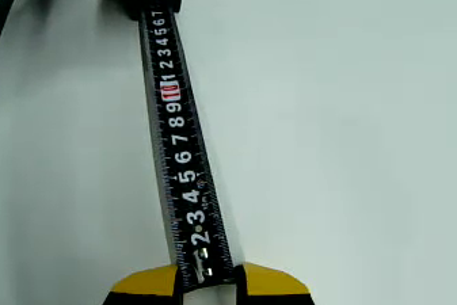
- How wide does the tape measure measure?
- The tape measure: about 2.4 centimetres.
